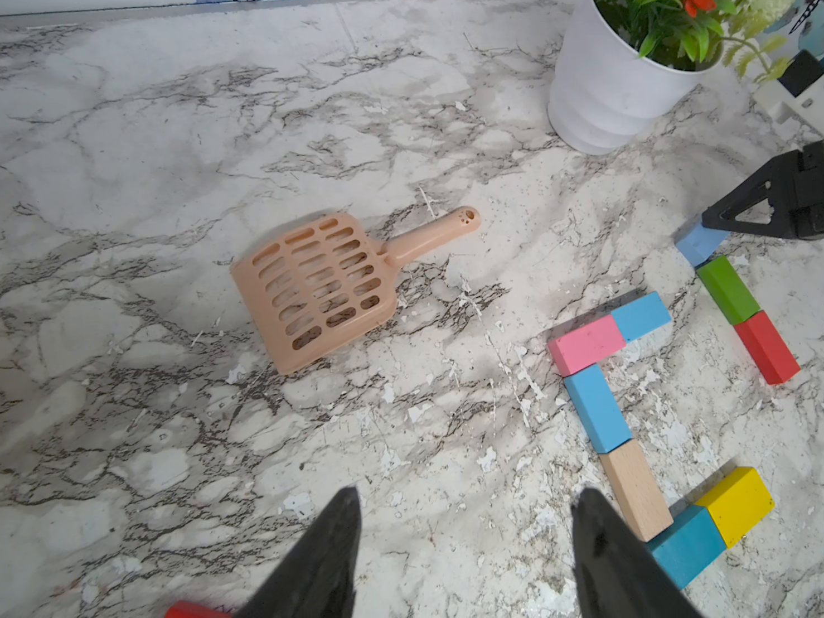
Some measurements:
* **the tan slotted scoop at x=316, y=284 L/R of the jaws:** left
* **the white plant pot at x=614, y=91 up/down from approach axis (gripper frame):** up 8.5 cm
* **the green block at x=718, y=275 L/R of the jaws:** right
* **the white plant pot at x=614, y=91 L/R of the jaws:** right
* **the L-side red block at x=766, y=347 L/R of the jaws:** right
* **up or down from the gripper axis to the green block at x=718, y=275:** down
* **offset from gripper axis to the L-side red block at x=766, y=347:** right 28.4 cm, down 11.6 cm
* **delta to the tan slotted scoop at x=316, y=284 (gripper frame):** left 10.4 cm, down 2.8 cm, forward 17.4 cm
